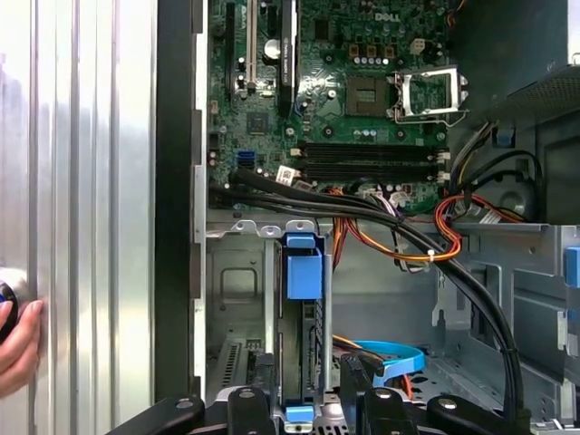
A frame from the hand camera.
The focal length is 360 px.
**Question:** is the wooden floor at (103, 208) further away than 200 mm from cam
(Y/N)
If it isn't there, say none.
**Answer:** none

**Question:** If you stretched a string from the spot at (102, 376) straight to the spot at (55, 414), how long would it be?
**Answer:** 59 mm

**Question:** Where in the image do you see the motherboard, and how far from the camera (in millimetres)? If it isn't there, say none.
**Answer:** (362, 100), 363 mm

